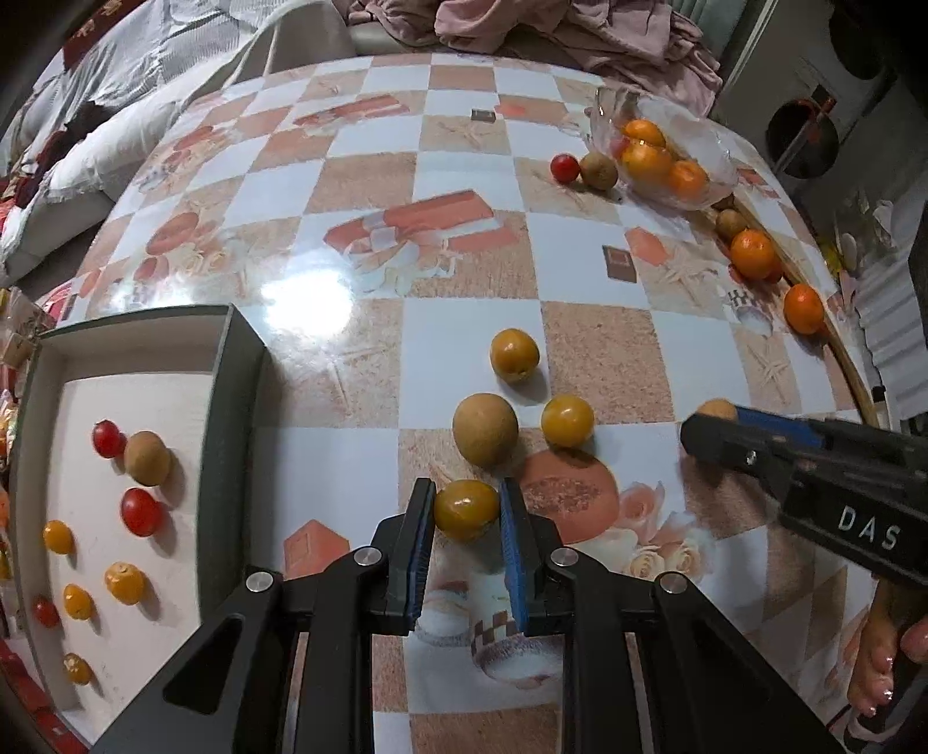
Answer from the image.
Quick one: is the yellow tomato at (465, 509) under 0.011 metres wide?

Nope.

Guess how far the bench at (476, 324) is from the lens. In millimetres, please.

About 163 millimetres.

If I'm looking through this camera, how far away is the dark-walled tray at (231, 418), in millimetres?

About 122 millimetres.

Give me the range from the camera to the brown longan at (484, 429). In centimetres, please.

About 12.7 centimetres.

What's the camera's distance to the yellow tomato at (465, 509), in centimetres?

About 10.7 centimetres.

